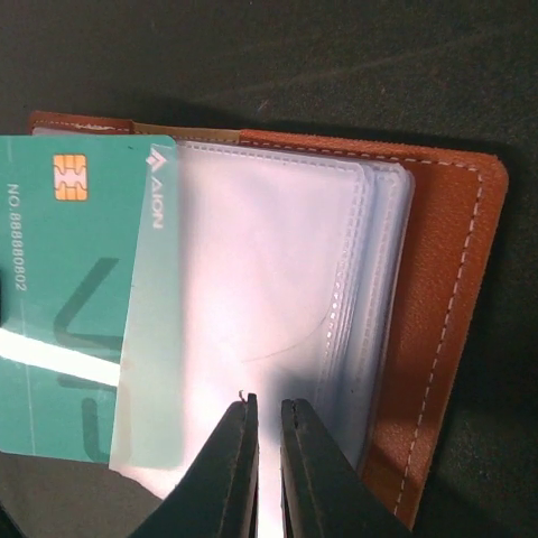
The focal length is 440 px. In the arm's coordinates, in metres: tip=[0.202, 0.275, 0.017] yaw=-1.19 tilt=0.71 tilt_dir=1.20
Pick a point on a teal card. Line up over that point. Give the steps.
Teal card: at (74, 213)
Where the gripper would land: (270, 423)
Offset right in the picture ~ -0.045 m
Offset up in the picture ~ 0.047 m
Picture right, in the arm's axes = (cos(yaw), sin(yaw)) = (cos(-1.19), sin(-1.19)) = (0.372, -0.928)
Picture up, in the arm's axes = (-sin(yaw), cos(yaw)) = (0.928, 0.372)
Move = offset right * picture right + offset up * picture up = -0.045 * (0.372, -0.928) + 0.047 * (0.928, 0.372) = (0.027, 0.059) m
Goal = tip + move = (0.202, 0.275) + (0.027, 0.059) = (0.229, 0.334) m
Length of the move = sqrt(0.027**2 + 0.059**2) = 0.065 m
Lined up before moving (within 0.02 m)? 0.065 >= 0.02, so no
